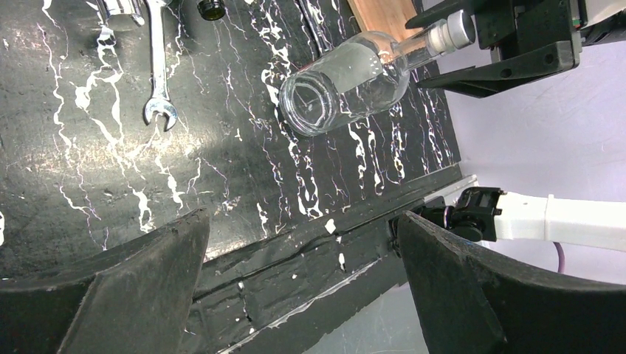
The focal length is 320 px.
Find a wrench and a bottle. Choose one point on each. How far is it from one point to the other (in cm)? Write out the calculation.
Wrench: pixel (159, 107), depth ≈ 33.3 cm
Bottle: pixel (351, 85), depth ≈ 35.9 cm
Offset in the image plane ≈ 20.6 cm
Depth offset = 35.9 - 33.3 = 2.6 cm
Distance = √(offset in the image plane² + depth offset²) = √(20.6² + 2.6²) = 20.8 cm
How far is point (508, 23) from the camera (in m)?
0.278
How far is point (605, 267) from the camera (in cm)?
65.4
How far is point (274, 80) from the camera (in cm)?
44.0
